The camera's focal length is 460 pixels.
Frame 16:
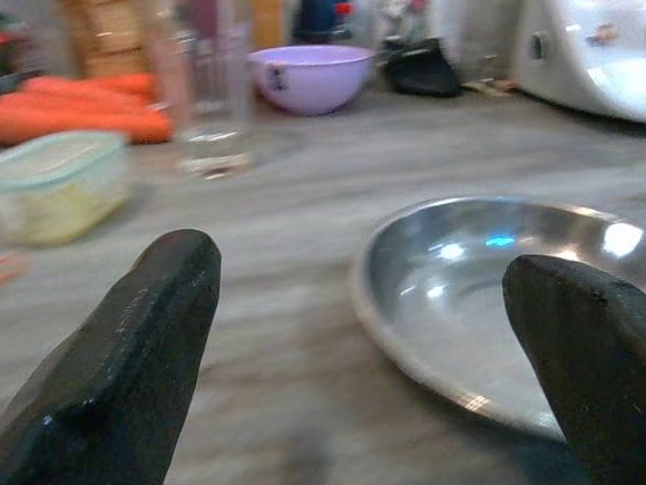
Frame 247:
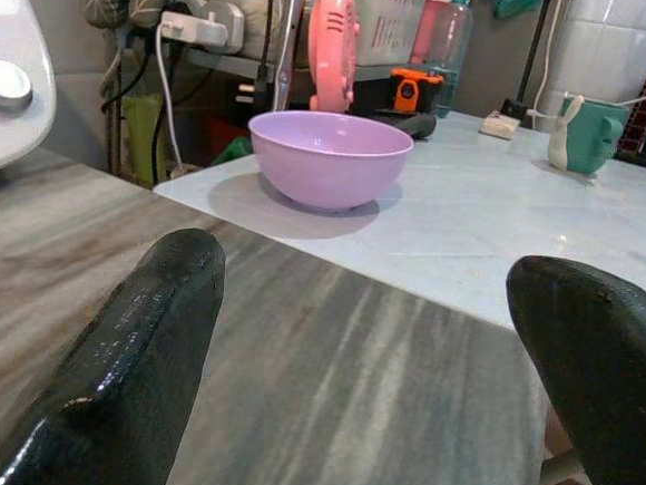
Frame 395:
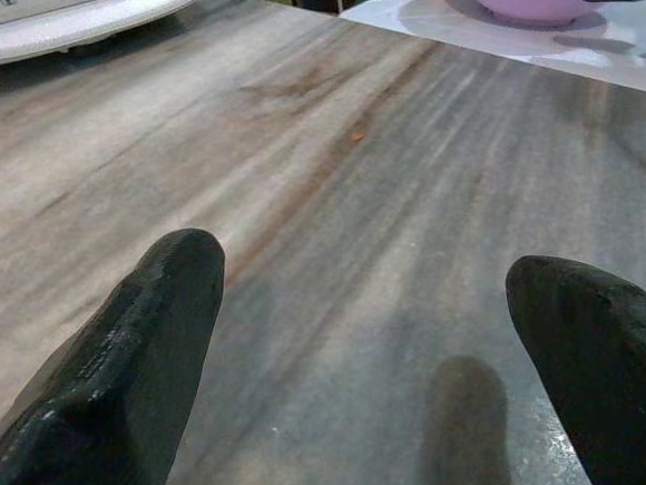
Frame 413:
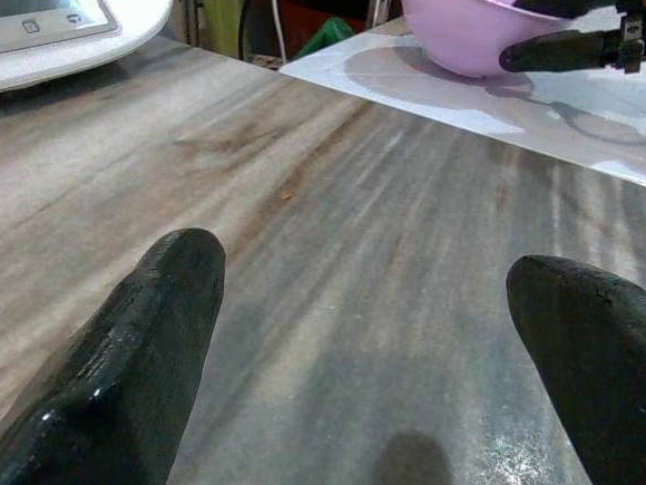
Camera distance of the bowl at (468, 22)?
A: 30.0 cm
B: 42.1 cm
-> A
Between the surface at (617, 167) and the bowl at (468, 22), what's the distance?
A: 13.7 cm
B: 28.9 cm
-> A
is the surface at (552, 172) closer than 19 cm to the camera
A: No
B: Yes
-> A
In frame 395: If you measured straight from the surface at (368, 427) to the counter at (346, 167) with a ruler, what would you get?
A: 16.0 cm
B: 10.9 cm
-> B
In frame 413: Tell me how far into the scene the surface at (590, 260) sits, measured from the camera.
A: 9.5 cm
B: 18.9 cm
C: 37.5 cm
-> B
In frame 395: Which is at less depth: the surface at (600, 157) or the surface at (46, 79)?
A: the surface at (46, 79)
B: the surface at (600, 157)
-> B
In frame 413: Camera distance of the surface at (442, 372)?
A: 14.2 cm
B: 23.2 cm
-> A
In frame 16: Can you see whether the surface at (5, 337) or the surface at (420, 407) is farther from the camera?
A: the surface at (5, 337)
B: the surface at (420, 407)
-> A
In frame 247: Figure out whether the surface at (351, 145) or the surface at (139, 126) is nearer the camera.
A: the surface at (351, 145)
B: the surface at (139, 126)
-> A
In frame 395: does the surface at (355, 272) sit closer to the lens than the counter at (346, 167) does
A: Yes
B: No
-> A
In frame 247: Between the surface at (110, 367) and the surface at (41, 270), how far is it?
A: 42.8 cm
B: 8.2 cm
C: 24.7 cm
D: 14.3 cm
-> C
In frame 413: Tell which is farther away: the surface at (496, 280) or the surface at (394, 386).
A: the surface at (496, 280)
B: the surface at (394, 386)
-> A
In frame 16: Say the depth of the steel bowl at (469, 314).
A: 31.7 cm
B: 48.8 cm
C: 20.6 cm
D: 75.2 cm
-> C
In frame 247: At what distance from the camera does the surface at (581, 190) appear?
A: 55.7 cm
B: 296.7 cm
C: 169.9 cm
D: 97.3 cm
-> A
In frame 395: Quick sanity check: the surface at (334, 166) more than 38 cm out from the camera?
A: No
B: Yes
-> A
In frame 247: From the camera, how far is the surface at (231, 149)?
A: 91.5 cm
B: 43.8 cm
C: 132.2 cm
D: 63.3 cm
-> D
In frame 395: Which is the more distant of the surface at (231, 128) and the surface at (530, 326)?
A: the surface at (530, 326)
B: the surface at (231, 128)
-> B
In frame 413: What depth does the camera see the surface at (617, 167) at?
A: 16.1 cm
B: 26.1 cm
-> B
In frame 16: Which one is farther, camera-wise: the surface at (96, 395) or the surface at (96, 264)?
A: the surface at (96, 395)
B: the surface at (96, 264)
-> B
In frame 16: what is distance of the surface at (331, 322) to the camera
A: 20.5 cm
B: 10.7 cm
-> A
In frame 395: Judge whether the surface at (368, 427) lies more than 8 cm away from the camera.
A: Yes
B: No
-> A
